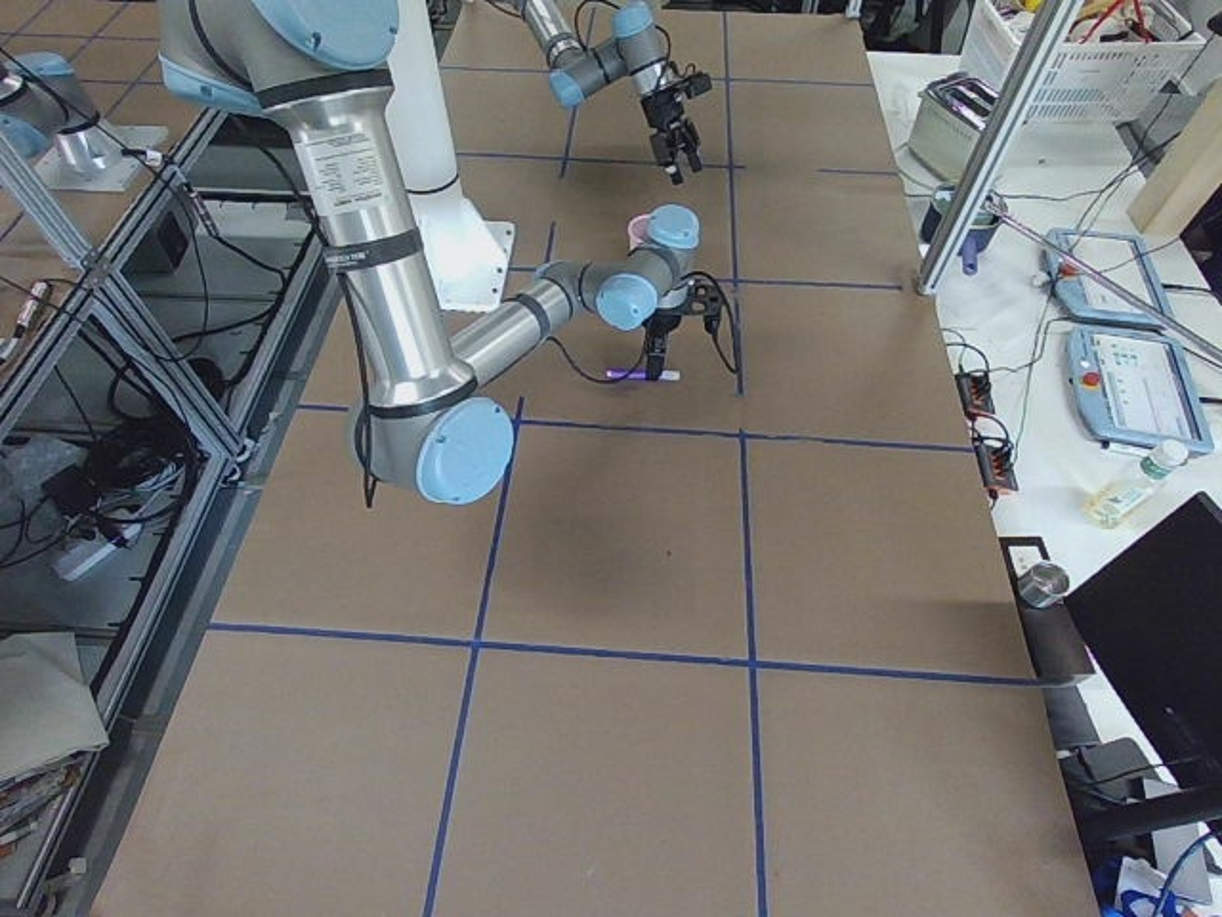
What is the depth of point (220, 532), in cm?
207.8
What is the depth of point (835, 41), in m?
2.063
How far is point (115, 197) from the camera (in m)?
1.664
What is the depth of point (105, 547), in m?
1.900
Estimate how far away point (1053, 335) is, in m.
1.525
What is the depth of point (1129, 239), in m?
1.719
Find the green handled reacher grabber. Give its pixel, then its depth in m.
(1127, 293), 1.446 m
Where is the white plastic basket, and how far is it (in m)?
(1117, 60), 1.844 m
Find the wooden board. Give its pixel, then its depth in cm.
(1186, 172), 159.4 cm
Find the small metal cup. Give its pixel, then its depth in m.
(1043, 585), 1.089 m
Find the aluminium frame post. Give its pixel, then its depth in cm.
(990, 176), 120.4 cm
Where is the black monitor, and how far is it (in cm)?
(1148, 623), 86.0 cm
